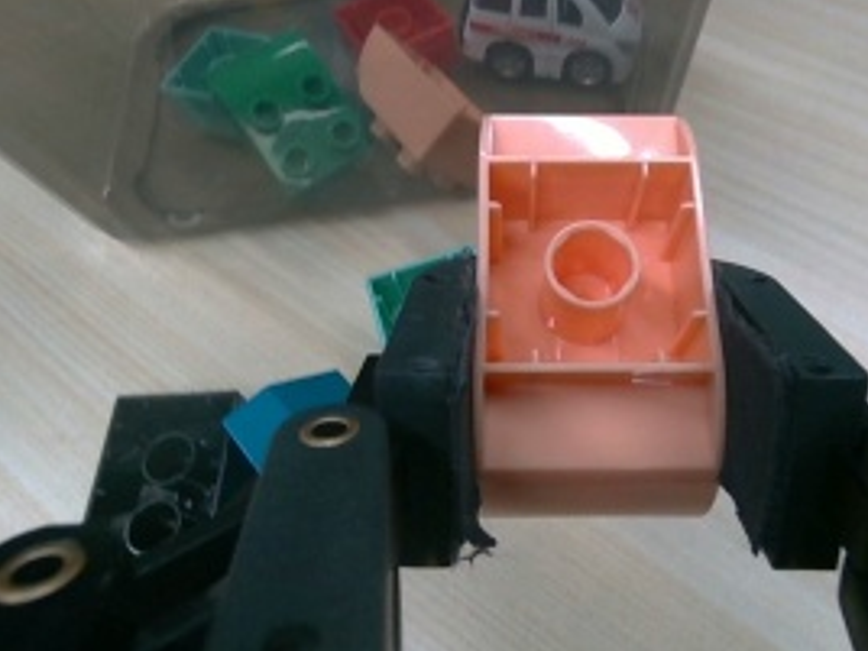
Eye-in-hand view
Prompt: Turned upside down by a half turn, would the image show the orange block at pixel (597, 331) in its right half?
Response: No.

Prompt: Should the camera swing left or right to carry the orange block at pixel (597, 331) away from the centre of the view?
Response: Left.

